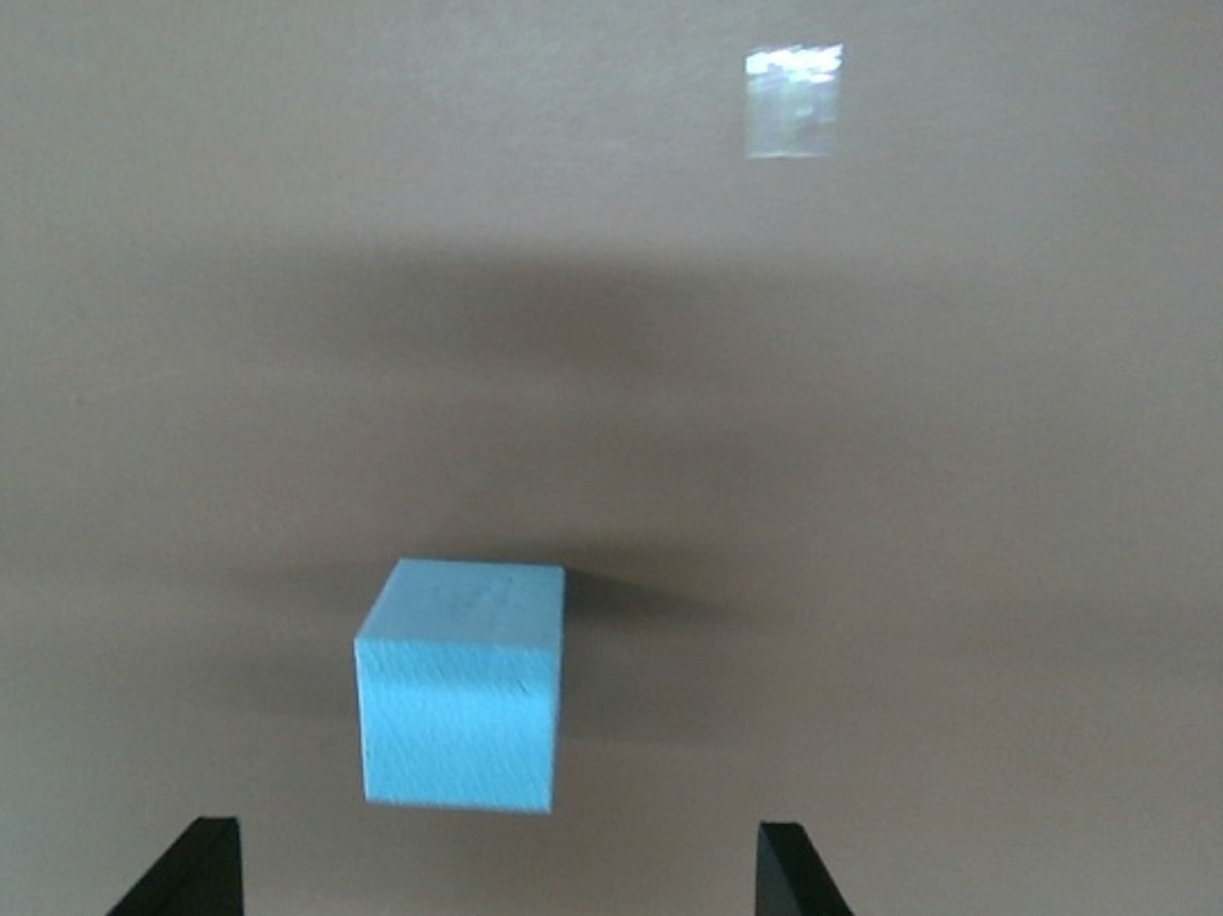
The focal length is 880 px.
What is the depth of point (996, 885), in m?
0.358
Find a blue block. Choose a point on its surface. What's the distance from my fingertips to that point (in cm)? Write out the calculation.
Where the fingertips would meet: at (502, 839), depth ≈ 16.4 cm
Blue block: at (463, 684), depth ≈ 24.6 cm
Forward = object depth - fingertip depth = 24.6 - 16.4 = 8.2 cm
Right of the fingertips ≈ -1.6 cm
Down from the fingertips ≈ -1.3 cm
Straight-line distance = √(forward² + right² + down²) = √(8.2² + (-1.6)² + (-1.3)²) = 8.5 cm
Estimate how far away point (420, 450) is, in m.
0.299
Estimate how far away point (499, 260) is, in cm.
27.4
